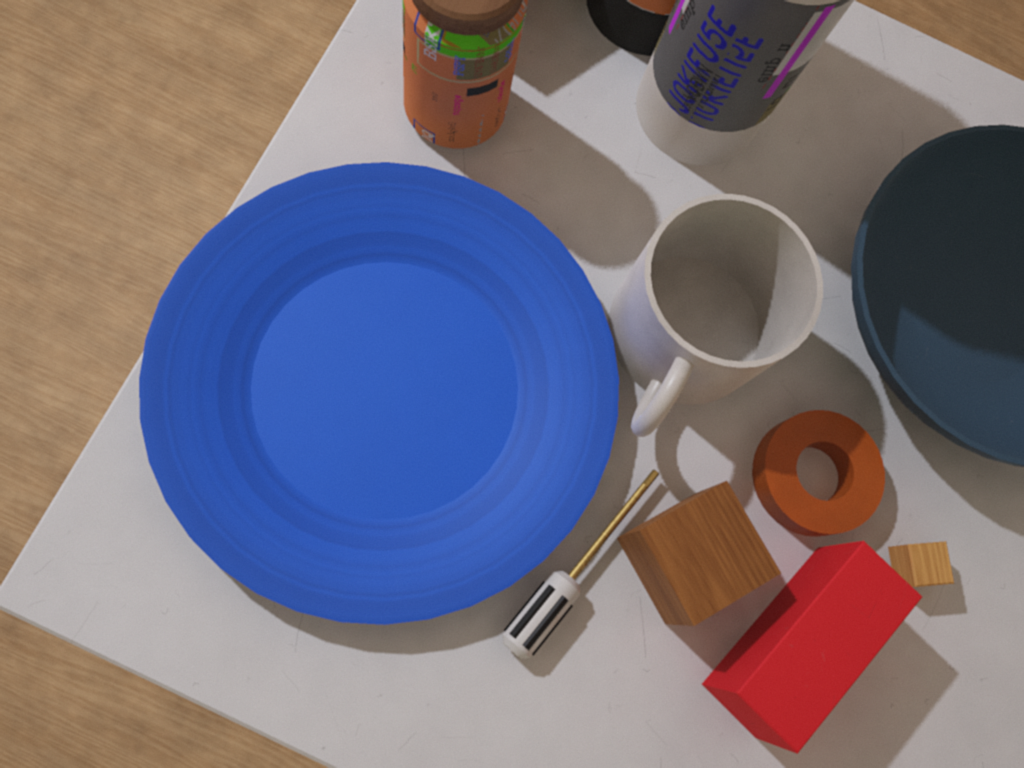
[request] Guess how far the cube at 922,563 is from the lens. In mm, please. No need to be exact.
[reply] 477
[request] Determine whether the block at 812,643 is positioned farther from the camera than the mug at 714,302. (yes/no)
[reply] no
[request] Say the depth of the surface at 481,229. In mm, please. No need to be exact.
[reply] 503
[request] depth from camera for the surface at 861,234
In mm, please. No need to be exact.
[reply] 484
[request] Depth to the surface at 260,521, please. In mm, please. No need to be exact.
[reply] 455
